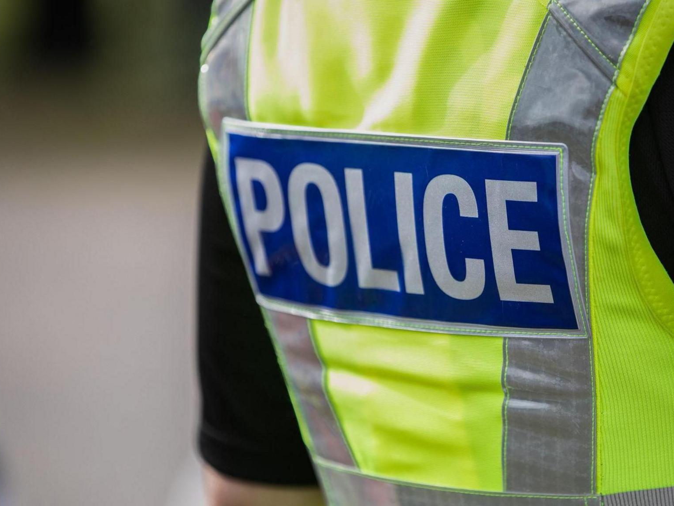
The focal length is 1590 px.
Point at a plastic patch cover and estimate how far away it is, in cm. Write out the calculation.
Pixel: (405, 230)
Endpoints: (221, 192), (572, 262)
Size in pixels = √((572 − 221)² + (262 − 192)²) = 358 px
Physical size ≈ 26.0 cm
Distance from the camera = focal length × physical size ÷ size in pixels = 1590 × 26.0 ÷ 358 = 115.5 cm
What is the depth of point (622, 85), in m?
1.049
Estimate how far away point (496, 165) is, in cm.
110.3
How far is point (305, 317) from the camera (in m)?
1.247
